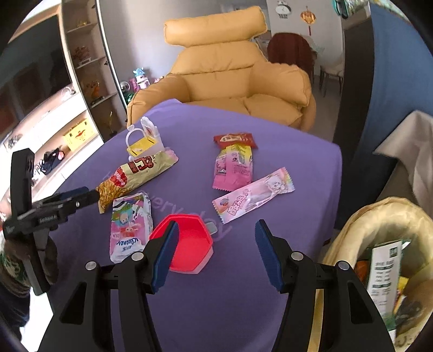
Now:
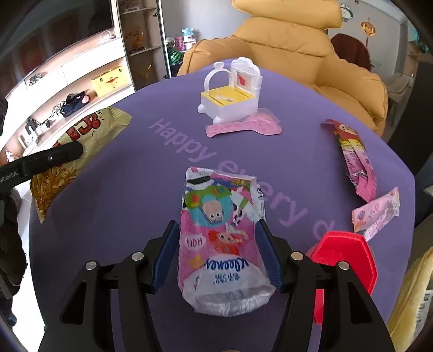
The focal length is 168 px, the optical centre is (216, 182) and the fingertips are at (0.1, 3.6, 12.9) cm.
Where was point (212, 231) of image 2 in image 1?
[123, 227]
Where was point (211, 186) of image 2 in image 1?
[124, 206]
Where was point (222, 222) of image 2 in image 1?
[128, 222]
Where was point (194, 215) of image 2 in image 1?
[116, 223]
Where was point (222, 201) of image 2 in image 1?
[128, 211]
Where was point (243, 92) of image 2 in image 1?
[151, 140]
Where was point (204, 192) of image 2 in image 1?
[121, 210]
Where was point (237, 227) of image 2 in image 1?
[135, 222]
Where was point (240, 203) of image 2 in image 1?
[136, 209]
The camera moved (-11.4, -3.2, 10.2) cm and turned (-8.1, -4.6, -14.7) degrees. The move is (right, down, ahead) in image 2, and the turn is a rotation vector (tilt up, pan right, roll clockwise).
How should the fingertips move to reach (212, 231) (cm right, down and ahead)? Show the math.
Match in image 1: (123, 227)
Lens distortion: too large to triangulate
Depth by eye ≈ 11.0 cm
Right of the camera = (x - centre x) × depth / focal length = (212 - 216) × 11.0 / 168 = -0.3 cm
Down from the camera = (y - centre y) × depth / focal length = (231 - 182) × 11.0 / 168 = 3.2 cm
Offset = (right, down, depth) - fingertips = (-0.3, 3.2, 11.0) - (0.1, 3.6, 12.9) = (-0.4, -0.4, -1.9) cm
Is that point where the fingertips would close? yes
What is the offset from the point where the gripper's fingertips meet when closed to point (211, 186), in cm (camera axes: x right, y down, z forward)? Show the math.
Match in image 1: (124, 206)
Lens distortion: too large to triangulate
Depth by eye ≈ 13.1 cm
Right of the camera = (x - centre x) × depth / focal length = (211 - 216) × 13.1 / 168 = -0.4 cm
Down from the camera = (y - centre y) × depth / focal length = (186 - 182) × 13.1 / 168 = 0.3 cm
Offset = (right, down, depth) - fingertips = (-0.4, 0.3, 13.1) - (0.1, 3.6, 12.9) = (-0.5, -3.3, 0.2) cm
Is that point where the fingertips would close? no
